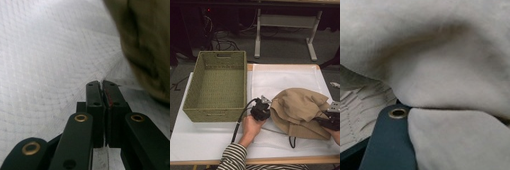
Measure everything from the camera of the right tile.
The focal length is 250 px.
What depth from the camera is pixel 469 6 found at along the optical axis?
0.069m

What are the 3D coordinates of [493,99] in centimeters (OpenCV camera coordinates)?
(2.1, 0.4, 7.4)

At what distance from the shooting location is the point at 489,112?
0.242 feet

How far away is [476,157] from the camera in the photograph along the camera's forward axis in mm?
61

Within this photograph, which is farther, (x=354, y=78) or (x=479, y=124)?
(x=354, y=78)

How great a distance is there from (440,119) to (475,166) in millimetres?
16

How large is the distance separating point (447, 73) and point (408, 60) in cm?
1.4

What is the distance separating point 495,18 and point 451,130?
3.5cm

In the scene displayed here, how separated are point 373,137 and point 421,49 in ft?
0.101

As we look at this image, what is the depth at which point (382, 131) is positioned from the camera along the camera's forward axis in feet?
0.238

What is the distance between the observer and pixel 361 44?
7.4 cm

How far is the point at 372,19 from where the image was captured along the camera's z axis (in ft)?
0.235

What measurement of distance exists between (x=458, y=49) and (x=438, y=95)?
1.6 centimetres

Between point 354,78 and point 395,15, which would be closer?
point 395,15

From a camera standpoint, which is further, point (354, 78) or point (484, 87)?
point (354, 78)

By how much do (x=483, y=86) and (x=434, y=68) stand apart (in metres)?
0.017

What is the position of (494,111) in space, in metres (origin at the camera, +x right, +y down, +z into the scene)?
(0.021, 0.008, 0.073)

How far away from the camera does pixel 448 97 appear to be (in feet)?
0.248

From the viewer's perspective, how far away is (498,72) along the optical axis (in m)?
0.074

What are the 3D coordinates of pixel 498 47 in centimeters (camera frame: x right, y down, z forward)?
(2.1, -1.1, 7.0)

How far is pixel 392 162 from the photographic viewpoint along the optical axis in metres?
0.060
